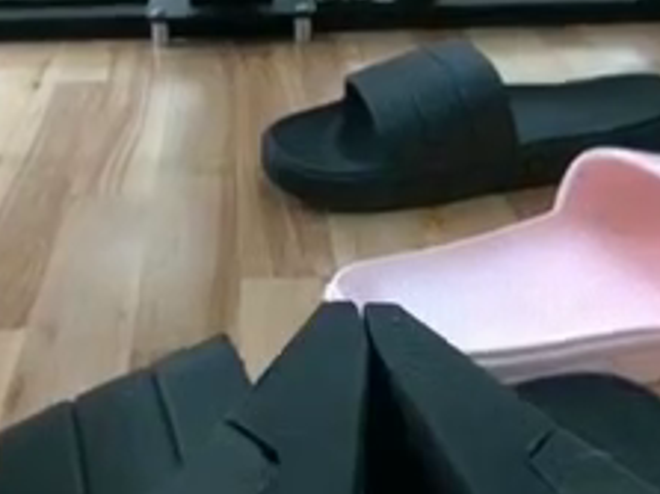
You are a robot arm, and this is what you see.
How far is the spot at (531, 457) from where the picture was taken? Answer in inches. About 2.8 inches from the camera.
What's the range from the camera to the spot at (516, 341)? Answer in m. The camera is 0.345 meters from the spot at (516, 341).
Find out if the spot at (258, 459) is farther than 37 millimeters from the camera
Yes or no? yes
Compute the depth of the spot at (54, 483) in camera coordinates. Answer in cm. 23.6 centimeters or so.
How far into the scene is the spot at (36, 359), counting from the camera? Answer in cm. Around 38.6 centimeters.
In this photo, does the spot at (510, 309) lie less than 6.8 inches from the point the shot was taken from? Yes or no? no
